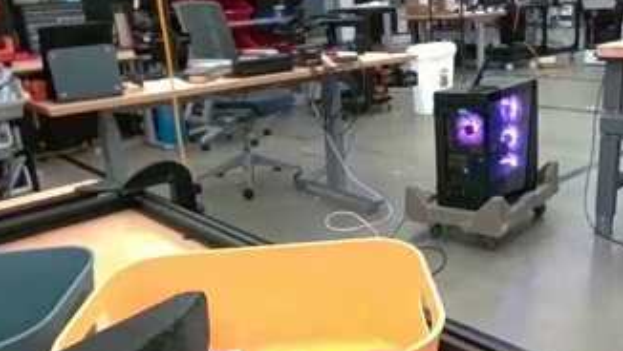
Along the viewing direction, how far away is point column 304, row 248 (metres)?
0.43 meters

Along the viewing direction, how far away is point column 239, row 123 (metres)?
3.61 meters

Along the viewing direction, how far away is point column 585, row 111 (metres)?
3.81 meters

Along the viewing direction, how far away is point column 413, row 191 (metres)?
2.44 meters

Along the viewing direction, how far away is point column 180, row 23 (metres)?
2.70 meters

